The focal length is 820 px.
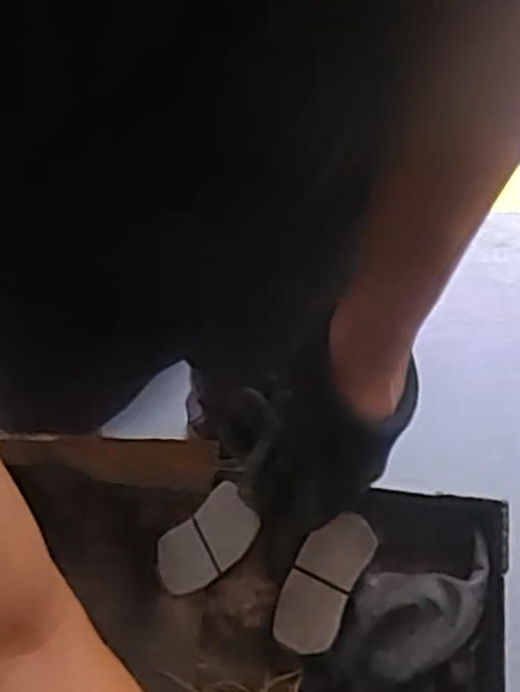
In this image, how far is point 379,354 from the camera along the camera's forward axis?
16.91 inches

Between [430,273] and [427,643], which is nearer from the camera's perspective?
[430,273]

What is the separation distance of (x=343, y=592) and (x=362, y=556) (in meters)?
0.028

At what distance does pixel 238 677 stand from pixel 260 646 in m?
0.026

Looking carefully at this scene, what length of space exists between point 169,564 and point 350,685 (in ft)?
0.470

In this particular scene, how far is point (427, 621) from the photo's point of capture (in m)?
0.545

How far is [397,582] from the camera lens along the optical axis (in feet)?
1.832

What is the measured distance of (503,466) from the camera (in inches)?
55.07

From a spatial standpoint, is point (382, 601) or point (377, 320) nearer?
point (377, 320)

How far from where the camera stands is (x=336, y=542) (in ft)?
1.834

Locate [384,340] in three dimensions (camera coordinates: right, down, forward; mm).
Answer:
(65, -2, 430)

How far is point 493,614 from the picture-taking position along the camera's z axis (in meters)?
0.549

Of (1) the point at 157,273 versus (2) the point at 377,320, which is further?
(1) the point at 157,273

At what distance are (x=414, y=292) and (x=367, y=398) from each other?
0.060 m

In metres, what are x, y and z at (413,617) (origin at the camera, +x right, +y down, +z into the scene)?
(0.104, 0.183, 0.546)

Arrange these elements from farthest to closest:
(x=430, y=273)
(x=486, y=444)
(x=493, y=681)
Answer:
1. (x=486, y=444)
2. (x=493, y=681)
3. (x=430, y=273)

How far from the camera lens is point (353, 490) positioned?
457 millimetres

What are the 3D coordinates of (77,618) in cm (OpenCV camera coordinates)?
(-7.2, 10.8, 31.7)

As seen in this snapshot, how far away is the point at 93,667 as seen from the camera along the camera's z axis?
314 mm

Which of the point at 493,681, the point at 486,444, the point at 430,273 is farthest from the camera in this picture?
the point at 486,444

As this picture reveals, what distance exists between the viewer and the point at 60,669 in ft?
0.975

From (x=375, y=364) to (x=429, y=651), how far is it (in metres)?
0.221

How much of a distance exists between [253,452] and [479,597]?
0.674ft
